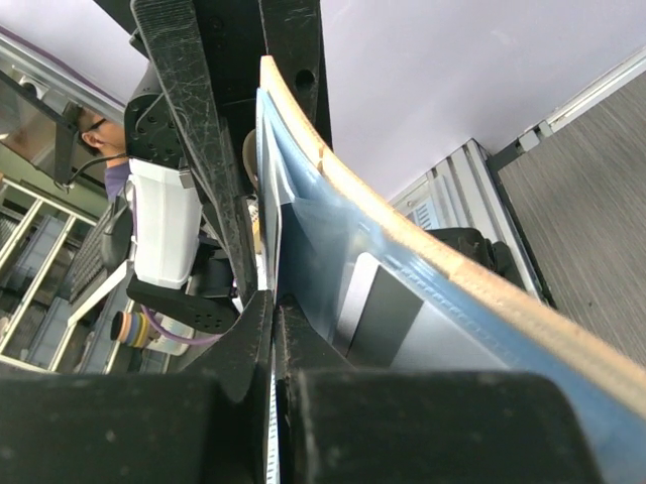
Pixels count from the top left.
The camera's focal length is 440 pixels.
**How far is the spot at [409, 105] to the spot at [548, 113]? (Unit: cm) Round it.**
approx. 20 cm

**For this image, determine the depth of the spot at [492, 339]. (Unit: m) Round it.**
approx. 0.09 m

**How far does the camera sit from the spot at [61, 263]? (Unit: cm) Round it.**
approx. 370 cm

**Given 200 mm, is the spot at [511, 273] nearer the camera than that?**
nope

